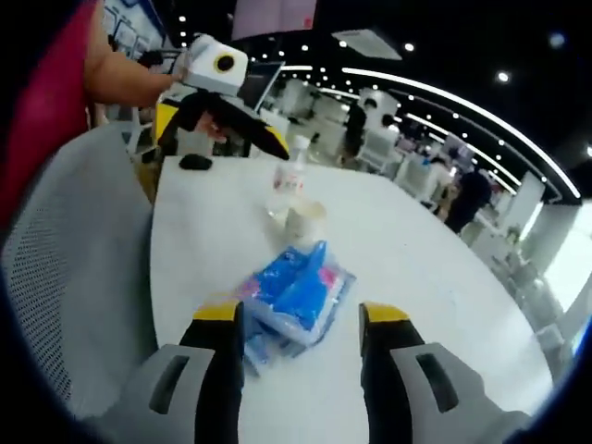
**Question:** Find which of the spot at [350, 88] and the spot at [265, 193] lies farther from the camera.
**Answer:** the spot at [350, 88]

**Question:** Find which of the spot at [453, 119] and the spot at [296, 276] lies farther from the camera.
**Answer:** the spot at [453, 119]

**Question:** Find which of the spot at [281, 87] and the spot at [455, 137] lies farther from the camera.
**Answer:** the spot at [281, 87]

**Question:** What's the z-distance of the spot at [313, 175] from the camera? Round it.
**Answer:** approximately 0.7 metres

**Question:** In the actual world, the spot at [350, 88] is how far from the spot at [281, 87]? Round it.
**Answer:** approximately 1.9 metres

**Question:** What distance is there between the spot at [296, 276] and the spot at [453, 119]? Round it.
**Answer:** approximately 6.0 metres

